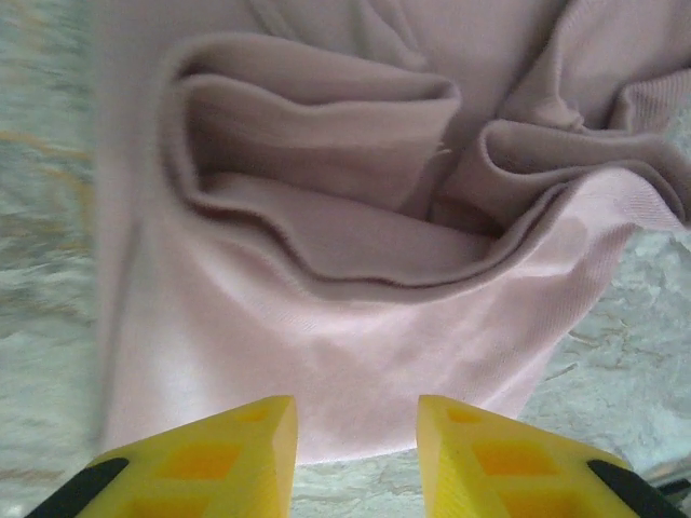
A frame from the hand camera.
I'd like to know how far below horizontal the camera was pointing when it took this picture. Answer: 54 degrees
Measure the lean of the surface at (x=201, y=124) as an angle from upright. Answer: 65 degrees
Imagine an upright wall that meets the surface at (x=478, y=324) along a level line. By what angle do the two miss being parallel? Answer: 82 degrees
